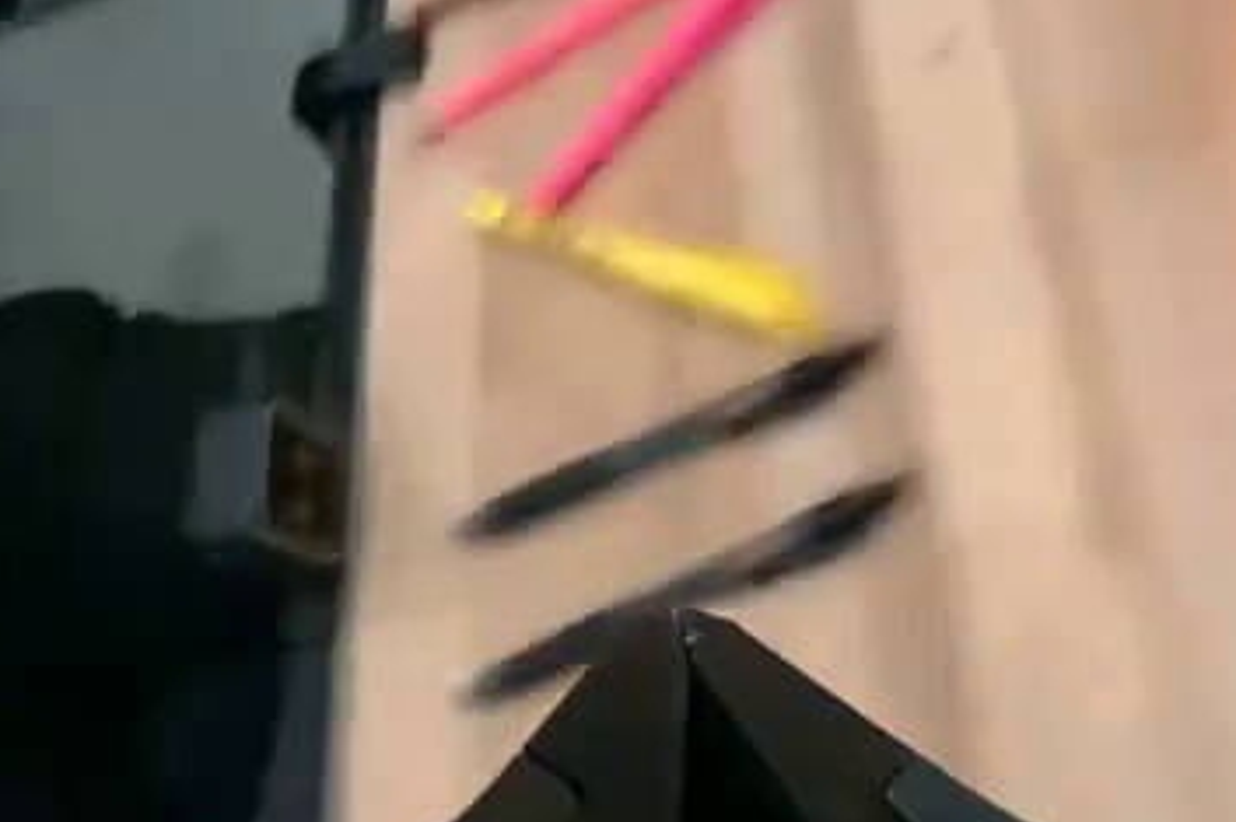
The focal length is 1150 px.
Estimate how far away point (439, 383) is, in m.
0.357
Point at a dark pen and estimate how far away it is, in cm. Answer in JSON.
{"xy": [810, 383], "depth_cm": 31.1}
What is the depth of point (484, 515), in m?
0.336
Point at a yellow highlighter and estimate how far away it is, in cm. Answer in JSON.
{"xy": [716, 281], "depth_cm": 32.8}
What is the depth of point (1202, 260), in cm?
28.2
